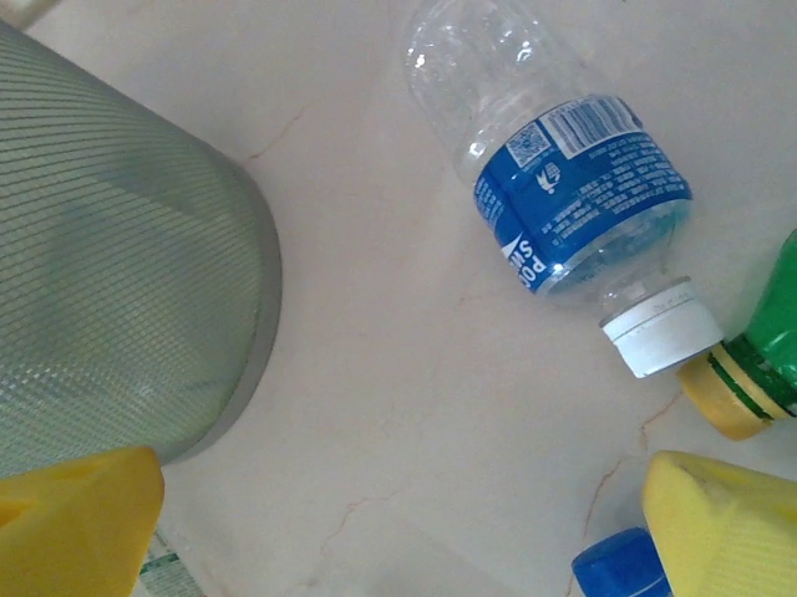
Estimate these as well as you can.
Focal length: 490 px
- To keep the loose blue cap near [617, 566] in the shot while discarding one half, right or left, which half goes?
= left
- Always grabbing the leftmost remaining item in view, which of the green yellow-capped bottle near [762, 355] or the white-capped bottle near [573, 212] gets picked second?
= the green yellow-capped bottle
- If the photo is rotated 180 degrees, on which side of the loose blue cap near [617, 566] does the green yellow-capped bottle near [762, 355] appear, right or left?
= left
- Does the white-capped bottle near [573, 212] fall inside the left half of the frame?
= no
